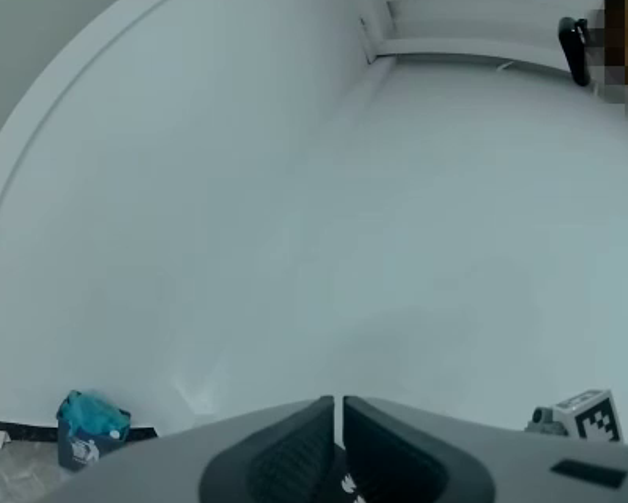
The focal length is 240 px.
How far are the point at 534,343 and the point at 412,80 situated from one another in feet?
4.852

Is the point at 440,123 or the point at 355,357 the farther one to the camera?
the point at 440,123

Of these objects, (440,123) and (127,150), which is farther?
(440,123)

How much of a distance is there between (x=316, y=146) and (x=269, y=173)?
32.3 centimetres

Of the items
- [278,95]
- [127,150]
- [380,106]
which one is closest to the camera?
[127,150]

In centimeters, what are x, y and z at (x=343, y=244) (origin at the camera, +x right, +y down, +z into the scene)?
(11.4, -2.9, 93.4)

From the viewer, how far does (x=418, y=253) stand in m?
0.787

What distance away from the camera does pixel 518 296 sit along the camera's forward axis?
580mm

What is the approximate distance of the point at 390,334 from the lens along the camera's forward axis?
71.8 centimetres

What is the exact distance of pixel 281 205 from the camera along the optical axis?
1174mm

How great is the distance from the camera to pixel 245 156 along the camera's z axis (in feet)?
3.155

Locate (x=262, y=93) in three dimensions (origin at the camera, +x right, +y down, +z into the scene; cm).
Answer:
(-22.1, -66.9, 92.0)

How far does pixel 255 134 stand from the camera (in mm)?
962

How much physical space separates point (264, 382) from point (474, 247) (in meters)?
0.926

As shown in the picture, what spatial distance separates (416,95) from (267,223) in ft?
3.522

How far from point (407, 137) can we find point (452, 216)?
0.484 metres

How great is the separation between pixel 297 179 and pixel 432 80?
98.7 centimetres

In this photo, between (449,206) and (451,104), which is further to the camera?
(451,104)

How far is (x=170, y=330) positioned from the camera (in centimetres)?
88.8

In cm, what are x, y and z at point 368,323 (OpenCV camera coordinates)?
(18.3, 24.2, 76.4)

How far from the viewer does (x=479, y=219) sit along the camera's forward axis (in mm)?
737

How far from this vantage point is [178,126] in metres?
0.722

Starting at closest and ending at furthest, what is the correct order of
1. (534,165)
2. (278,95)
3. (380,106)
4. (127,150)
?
(127,150)
(534,165)
(278,95)
(380,106)
